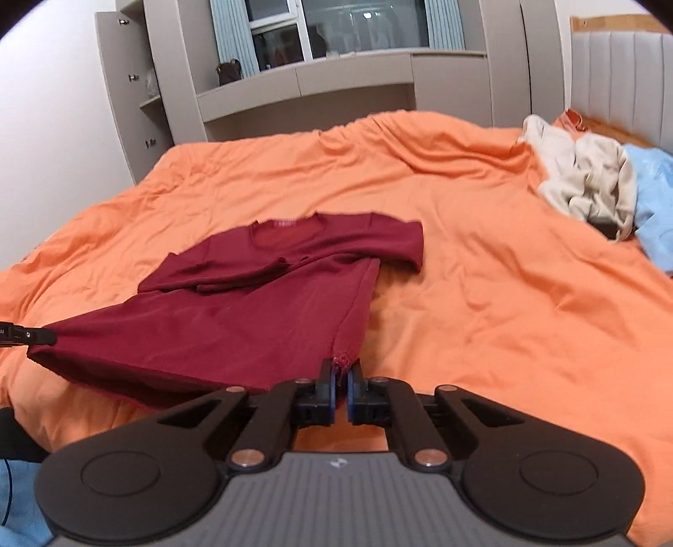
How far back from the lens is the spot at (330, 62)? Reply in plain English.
The estimated depth of the spot at (330, 62) from the camera is 57.5 inches.
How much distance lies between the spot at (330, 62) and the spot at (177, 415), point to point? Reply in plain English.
The spot at (177, 415) lies at a distance from the spot at (330, 62) of about 77.2 inches.
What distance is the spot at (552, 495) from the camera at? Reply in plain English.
The estimated depth of the spot at (552, 495) from the camera is 1.5 inches.
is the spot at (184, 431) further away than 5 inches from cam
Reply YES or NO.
NO
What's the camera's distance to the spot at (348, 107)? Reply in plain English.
The distance between the lens and the spot at (348, 107) is 71.6 inches.
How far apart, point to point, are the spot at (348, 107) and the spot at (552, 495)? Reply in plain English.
The distance separating the spot at (348, 107) and the spot at (552, 495) is roughly 86.1 inches.
